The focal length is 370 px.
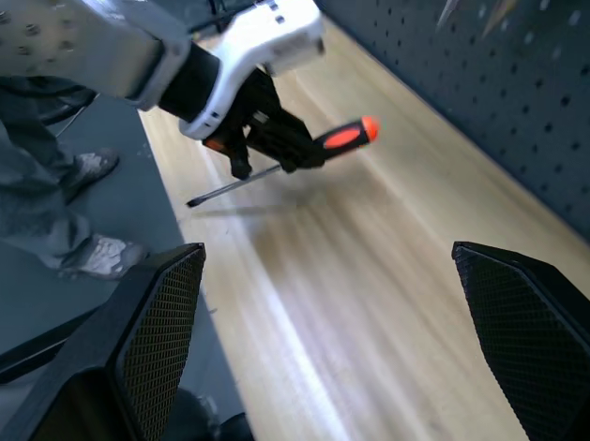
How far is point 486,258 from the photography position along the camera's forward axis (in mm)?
88

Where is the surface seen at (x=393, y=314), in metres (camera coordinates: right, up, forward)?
(0.075, -0.071, 0.278)

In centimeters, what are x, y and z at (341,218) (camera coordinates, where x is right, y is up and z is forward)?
(4.2, 0.2, 33.0)

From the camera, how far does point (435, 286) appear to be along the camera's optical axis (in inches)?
11.22

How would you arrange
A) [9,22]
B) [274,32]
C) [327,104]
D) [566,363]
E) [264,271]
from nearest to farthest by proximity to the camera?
1. [566,363]
2. [9,22]
3. [274,32]
4. [264,271]
5. [327,104]

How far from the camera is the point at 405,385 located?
252 millimetres

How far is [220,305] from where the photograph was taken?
0.30 meters

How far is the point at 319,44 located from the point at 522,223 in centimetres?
22.5

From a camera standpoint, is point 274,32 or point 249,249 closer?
point 274,32

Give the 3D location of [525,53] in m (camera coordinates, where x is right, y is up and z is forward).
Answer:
(0.175, 0.126, 0.276)

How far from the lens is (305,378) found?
0.860 ft

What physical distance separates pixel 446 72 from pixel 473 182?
0.369 feet

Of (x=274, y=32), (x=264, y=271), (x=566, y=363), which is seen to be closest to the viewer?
(x=566, y=363)

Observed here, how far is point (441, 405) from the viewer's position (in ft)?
0.80

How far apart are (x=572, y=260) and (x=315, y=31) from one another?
26.1cm

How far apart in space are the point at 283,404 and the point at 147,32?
25.1 cm

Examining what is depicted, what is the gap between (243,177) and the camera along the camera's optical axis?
11.03 inches

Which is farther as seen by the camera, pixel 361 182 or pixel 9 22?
pixel 361 182

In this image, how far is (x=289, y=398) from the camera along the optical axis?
25.5 cm

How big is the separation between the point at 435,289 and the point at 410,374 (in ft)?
0.22

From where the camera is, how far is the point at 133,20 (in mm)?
200

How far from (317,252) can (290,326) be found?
67 millimetres
